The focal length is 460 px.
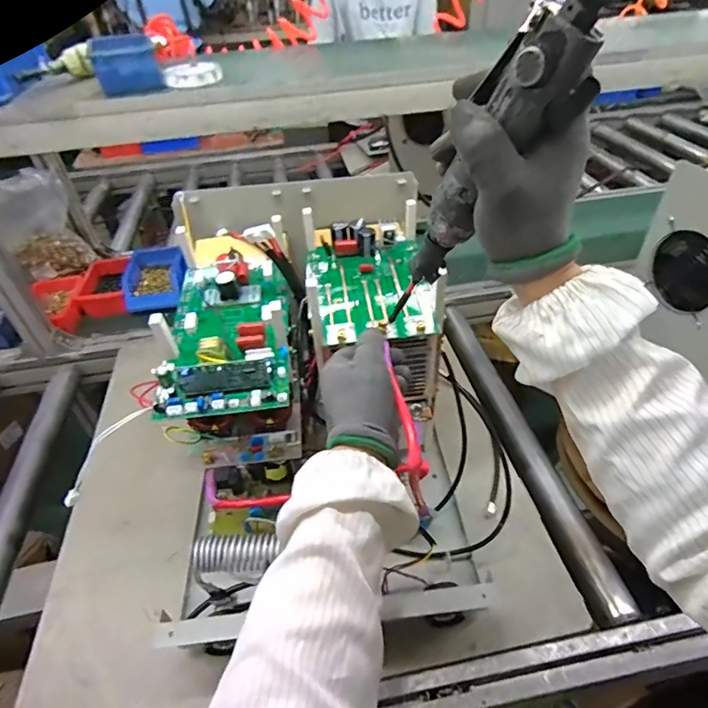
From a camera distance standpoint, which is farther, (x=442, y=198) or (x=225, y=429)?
(x=225, y=429)

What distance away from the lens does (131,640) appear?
0.492 m

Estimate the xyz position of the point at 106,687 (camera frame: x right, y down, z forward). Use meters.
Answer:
(-0.250, 0.336, 0.466)

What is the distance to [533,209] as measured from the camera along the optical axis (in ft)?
0.895

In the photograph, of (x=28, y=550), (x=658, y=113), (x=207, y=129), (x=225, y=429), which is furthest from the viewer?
(x=658, y=113)

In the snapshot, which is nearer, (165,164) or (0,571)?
(0,571)

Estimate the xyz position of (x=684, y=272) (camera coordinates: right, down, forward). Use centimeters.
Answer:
(45.1, -11.0, 63.1)

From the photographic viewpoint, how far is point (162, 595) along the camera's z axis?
1.714 feet

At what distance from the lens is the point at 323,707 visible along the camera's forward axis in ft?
0.828

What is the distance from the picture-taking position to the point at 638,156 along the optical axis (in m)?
1.540

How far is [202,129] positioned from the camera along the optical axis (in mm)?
702

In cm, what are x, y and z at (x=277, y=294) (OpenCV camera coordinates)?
(-8.7, -6.8, 52.6)

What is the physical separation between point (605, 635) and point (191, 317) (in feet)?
1.793

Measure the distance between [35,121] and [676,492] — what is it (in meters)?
0.827

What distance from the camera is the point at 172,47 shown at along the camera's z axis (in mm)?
882

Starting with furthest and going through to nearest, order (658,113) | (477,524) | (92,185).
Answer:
(658,113) > (92,185) > (477,524)

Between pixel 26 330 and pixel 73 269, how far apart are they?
0.726 ft

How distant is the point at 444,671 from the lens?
0.468 meters

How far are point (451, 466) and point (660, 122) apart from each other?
1.777 metres

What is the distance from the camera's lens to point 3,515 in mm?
617

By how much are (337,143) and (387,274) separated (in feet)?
3.986

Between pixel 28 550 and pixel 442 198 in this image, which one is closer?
pixel 442 198

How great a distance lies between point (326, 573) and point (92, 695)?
1.157ft
